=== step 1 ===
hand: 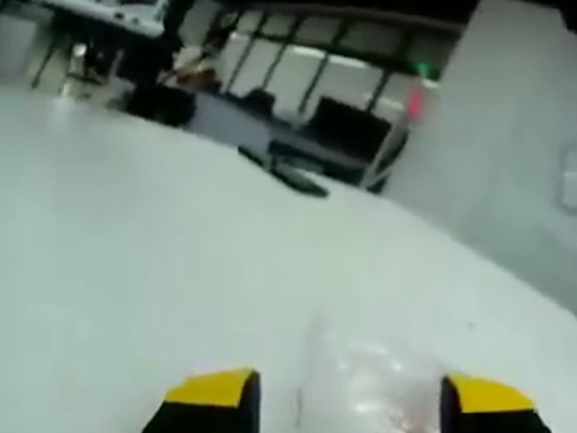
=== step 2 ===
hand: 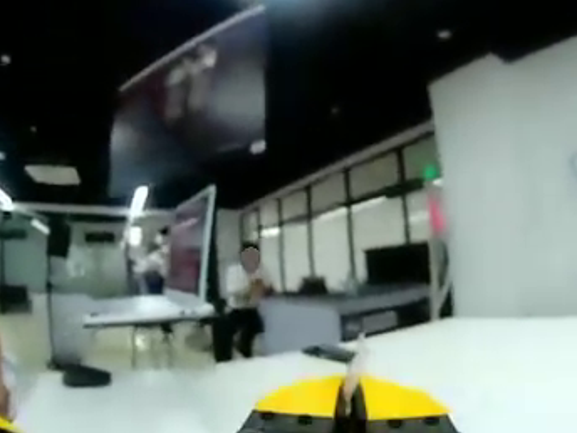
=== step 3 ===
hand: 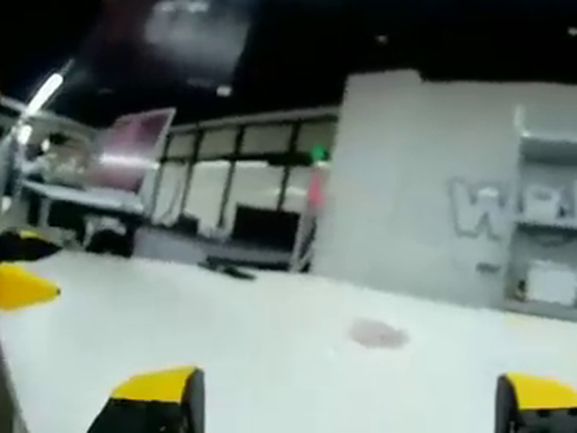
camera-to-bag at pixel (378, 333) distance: 49.6cm.
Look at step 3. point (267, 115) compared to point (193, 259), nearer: Point (193, 259).
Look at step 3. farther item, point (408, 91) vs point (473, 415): Point (408, 91).
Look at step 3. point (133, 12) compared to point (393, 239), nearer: Point (133, 12).
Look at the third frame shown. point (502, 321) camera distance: 83.5cm.
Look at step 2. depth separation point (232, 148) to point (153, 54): 189.6cm.
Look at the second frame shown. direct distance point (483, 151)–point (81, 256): 532.4cm.
